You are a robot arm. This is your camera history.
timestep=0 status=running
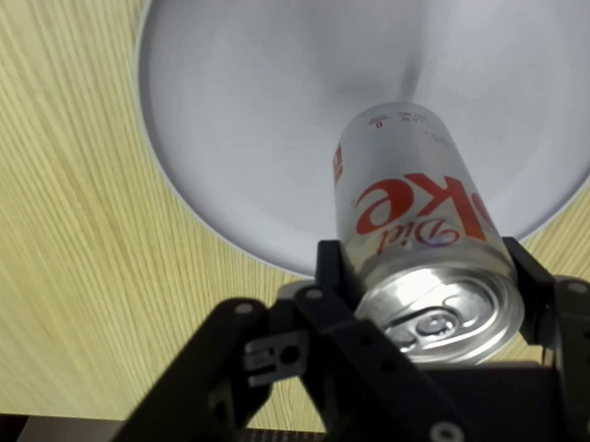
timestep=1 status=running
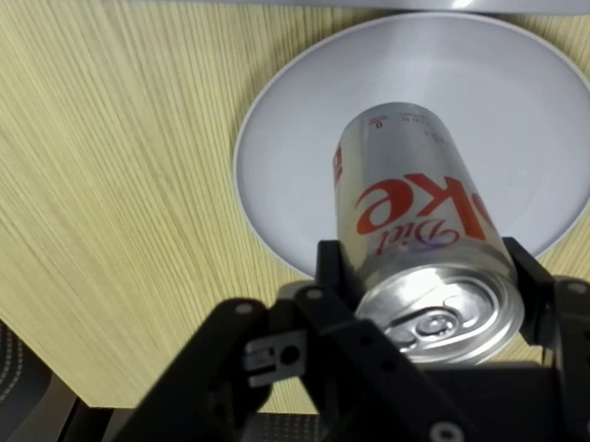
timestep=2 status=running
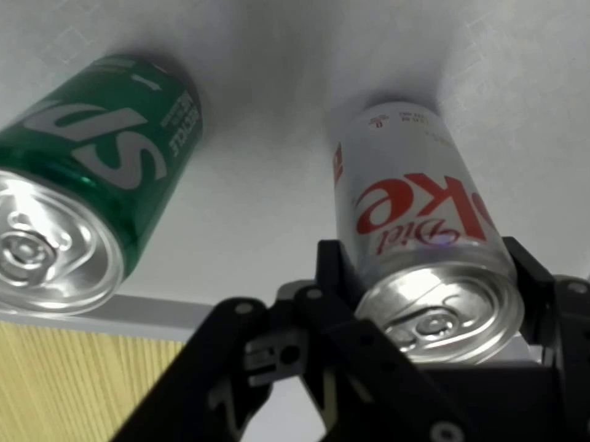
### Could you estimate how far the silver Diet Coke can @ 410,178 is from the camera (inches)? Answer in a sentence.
The silver Diet Coke can @ 410,178 appears at a camera distance of 6 inches.

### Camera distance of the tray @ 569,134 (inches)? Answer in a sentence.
From the lens, the tray @ 569,134 is about 8 inches away.

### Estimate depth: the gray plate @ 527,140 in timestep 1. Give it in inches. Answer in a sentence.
The distance from the camera to the gray plate @ 527,140 in timestep 1 is 12 inches.

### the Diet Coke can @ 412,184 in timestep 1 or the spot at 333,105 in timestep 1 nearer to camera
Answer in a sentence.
Depth-wise, of the Diet Coke can @ 412,184 in timestep 1 and the spot at 333,105 in timestep 1, the nearer is the Diet Coke can @ 412,184 in timestep 1.

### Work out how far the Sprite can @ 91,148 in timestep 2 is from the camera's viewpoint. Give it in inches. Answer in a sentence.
Relative to the camera, the Sprite can @ 91,148 in timestep 2 sits at a depth of 6 inches.

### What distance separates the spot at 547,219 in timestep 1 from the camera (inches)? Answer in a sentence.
The camera is separated from the spot at 547,219 in timestep 1 by 13 inches.

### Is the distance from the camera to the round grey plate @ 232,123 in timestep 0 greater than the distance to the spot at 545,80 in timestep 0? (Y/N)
Y

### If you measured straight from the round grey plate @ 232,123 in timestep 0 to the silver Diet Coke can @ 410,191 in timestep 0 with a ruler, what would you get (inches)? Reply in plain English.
Straight-line distance, the round grey plate @ 232,123 in timestep 0 to the silver Diet Coke can @ 410,191 in timestep 0: 6 inches.

